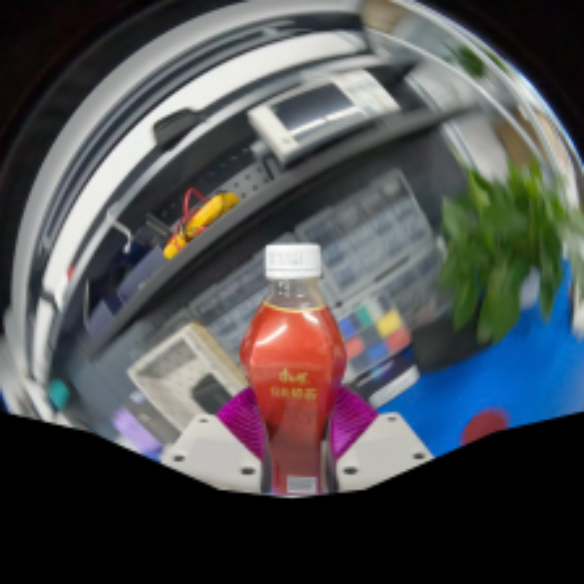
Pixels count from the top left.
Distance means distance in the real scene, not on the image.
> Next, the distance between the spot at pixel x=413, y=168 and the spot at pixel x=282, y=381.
723 mm
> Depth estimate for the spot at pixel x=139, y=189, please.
377 mm
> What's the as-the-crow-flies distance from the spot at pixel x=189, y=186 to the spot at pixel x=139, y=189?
195 mm
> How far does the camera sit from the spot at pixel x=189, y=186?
553 mm
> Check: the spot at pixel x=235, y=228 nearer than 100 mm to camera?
No
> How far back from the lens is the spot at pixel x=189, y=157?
411 mm
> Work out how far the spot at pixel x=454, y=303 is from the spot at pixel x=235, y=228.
406 mm
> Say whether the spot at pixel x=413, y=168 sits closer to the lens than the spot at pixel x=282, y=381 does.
No
